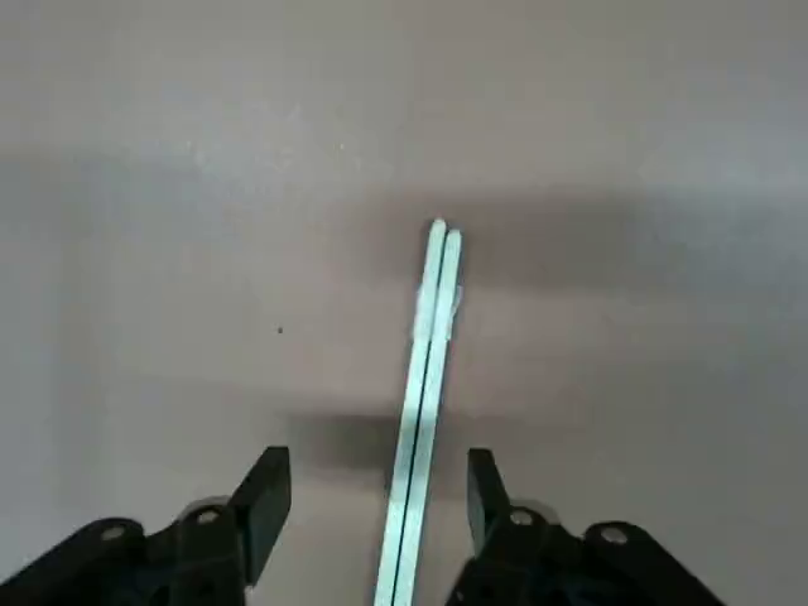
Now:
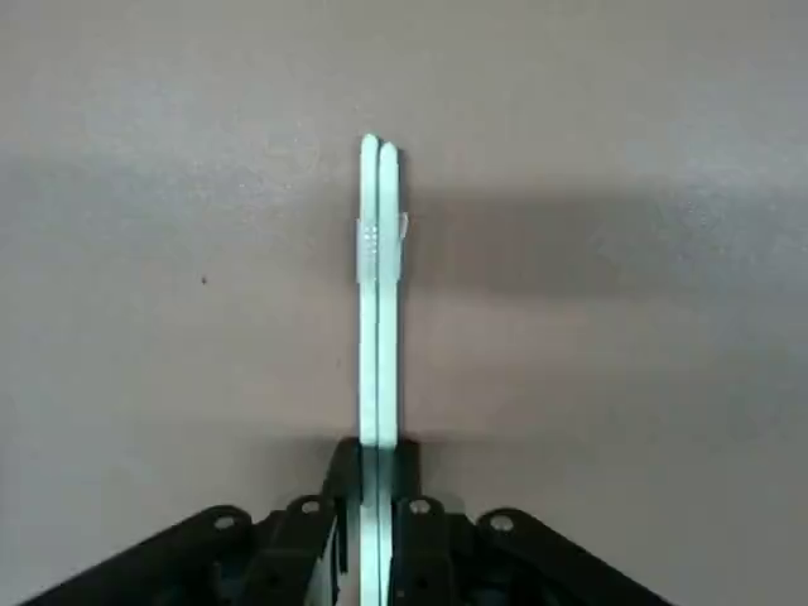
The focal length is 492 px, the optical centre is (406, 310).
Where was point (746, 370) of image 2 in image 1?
[737, 417]
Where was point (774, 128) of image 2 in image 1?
[764, 219]
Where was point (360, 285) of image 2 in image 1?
[414, 340]
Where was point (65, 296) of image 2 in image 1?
[163, 337]
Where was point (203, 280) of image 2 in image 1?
[280, 328]
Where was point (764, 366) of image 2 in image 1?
[752, 414]
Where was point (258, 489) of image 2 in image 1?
[318, 503]
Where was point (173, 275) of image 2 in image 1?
[255, 324]
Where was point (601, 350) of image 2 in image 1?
[614, 396]
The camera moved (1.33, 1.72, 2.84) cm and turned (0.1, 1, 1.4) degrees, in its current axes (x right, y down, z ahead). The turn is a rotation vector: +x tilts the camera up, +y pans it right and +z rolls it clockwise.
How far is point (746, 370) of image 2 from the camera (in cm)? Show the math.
Same point in image 1: (737, 417)
Lens distortion: small
Without the rotation = (737, 417) rotated by (-0.1, -1, -1.4) degrees = (727, 409)
Shift in y = 409 - 370 = 39 px
Pixels from centre = 409 - 310 = 99 px
Depth = (focal length · move down - pixels from centre · move ahead) / shift = (492 · 1.72 - 99 · 2.84) / 39 = (846.24 - 281.16) / 39 = 565.08 / 39 = 14.5 cm
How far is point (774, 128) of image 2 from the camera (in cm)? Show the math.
Same point in image 1: (764, 219)
Lens distortion: small
Without the rotation = (764, 219) rotated by (-0.1, -1, -1.4) degrees = (749, 213)
Shift in y = 213 - 128 = 85 px
Pixels from centre = 213 - 310 = -97 px
Depth = (focal length · move down - pixels from centre · move ahead) / shift = (492 · 1.72 - (-97) · 2.84) / 85 = (846.24 - (-275.48)) / 85 = 1121.72 / 85 = 13.2 cm
